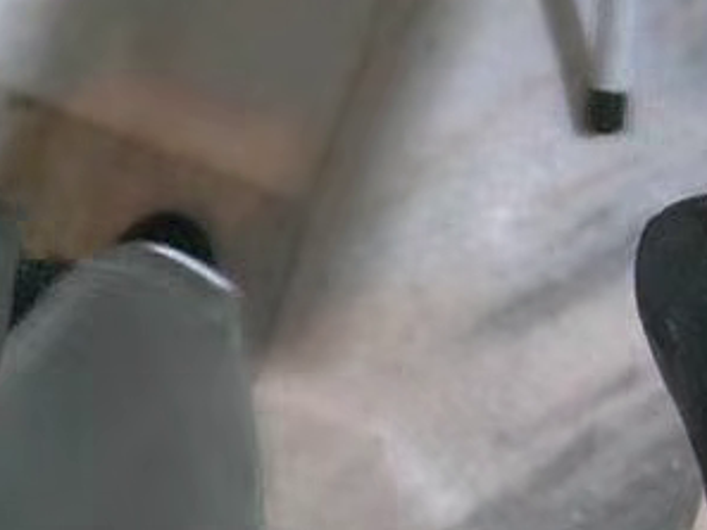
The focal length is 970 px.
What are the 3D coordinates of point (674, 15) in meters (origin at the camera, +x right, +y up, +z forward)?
(0.220, 0.173, 0.679)

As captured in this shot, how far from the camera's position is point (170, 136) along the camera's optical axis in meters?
0.622

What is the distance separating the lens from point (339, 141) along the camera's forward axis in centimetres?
64.3

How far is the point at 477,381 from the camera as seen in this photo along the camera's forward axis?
26.37 inches

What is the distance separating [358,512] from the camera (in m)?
0.662

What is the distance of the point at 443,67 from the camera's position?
652 mm

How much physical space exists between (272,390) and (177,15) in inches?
10.11

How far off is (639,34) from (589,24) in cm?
3.6

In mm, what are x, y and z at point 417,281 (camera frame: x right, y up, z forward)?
(40, -10, 656)

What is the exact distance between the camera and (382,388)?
2.161ft

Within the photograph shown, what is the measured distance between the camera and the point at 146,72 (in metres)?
0.617

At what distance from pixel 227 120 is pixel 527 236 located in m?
0.217

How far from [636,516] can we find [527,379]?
0.121 metres

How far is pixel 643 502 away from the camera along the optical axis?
0.697m

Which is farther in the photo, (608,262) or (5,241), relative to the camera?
(608,262)

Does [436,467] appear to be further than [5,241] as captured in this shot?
Yes

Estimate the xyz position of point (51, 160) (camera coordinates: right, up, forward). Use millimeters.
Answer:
(-198, 68, 609)

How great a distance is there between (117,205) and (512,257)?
26.7 cm

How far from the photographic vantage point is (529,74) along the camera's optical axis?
66.3 centimetres

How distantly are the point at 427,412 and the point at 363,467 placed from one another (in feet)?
0.184

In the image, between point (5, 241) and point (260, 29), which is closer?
point (5, 241)
